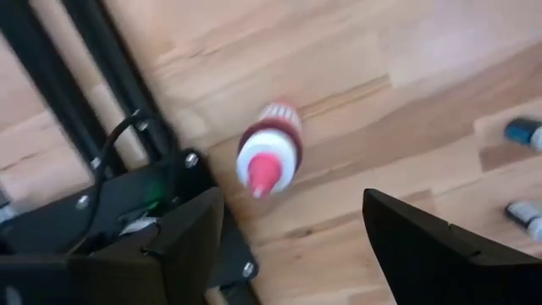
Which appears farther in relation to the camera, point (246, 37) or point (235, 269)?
point (235, 269)

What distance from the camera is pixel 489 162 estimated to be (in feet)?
0.71

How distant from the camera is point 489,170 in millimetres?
220

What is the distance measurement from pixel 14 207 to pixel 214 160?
0.21 m

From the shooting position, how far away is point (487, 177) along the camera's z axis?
0.22 metres

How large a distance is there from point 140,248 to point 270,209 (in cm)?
19.2

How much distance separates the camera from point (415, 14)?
190 mm

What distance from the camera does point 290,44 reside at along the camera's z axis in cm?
20.3

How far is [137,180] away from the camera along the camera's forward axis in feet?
0.71

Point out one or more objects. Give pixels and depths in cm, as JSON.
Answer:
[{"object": "red bottle", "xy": [270, 158], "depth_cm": 12.2}]

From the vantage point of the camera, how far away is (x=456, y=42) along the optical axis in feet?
0.63

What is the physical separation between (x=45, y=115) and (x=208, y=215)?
23.6 cm

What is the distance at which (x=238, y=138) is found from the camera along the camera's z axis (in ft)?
0.75

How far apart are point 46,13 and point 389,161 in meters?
0.29

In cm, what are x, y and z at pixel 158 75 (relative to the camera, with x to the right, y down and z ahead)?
(-9.1, -6.3, 21.7)

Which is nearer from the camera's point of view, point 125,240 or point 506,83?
point 125,240

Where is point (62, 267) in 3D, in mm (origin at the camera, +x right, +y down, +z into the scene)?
(-27, 14, 34)

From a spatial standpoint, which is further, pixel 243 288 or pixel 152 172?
pixel 243 288
